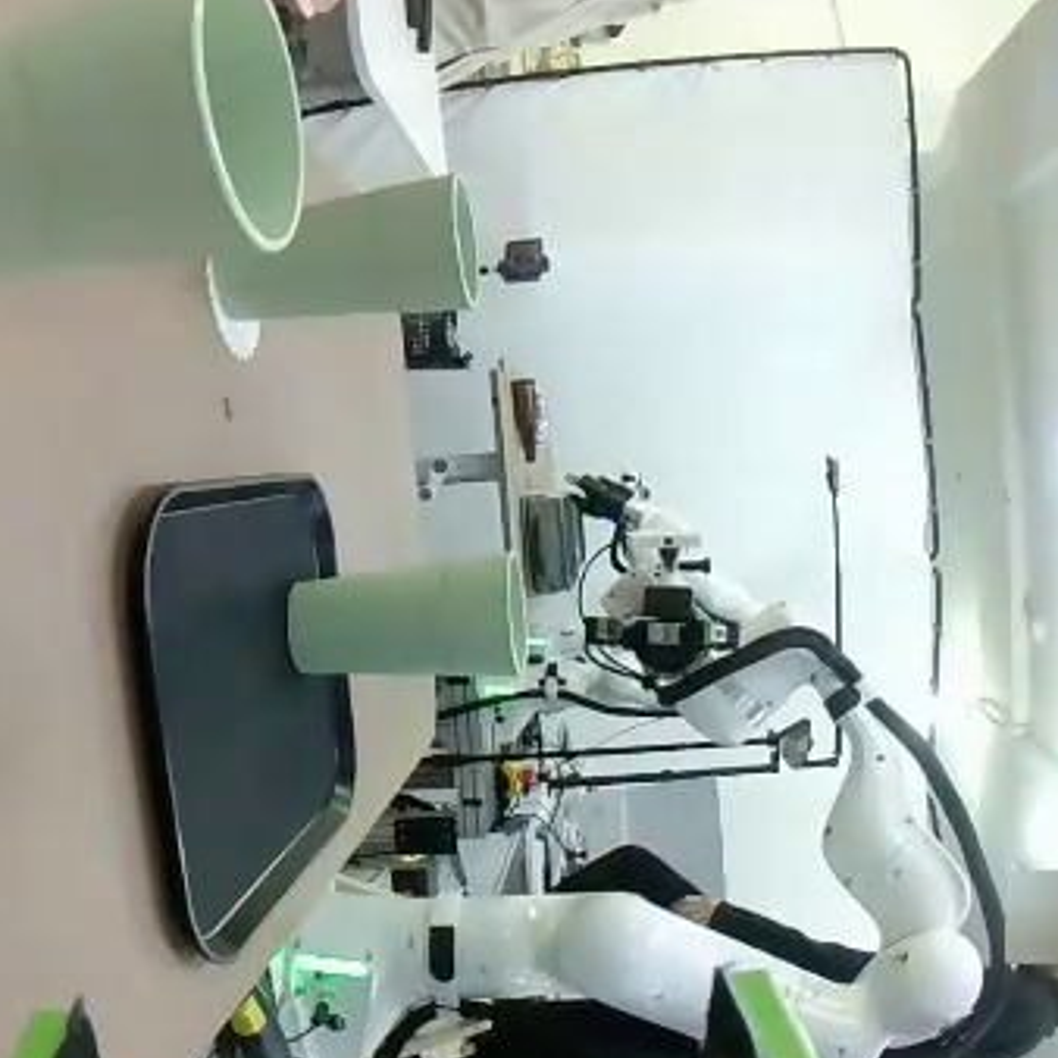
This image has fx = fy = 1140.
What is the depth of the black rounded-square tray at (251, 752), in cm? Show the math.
Real size ≈ 26.2 cm
Edge pixels: (223, 484), (266, 914)
Apparent size = sqrt((266 - 223)^2 + (914 - 484)^2) = 432 px
Distance = focal length * real size / apparent size = 1140 * 26.2 / 432 = 69.1 cm
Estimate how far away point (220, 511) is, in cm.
67.7
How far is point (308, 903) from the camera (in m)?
0.783
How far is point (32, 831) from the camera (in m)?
0.445
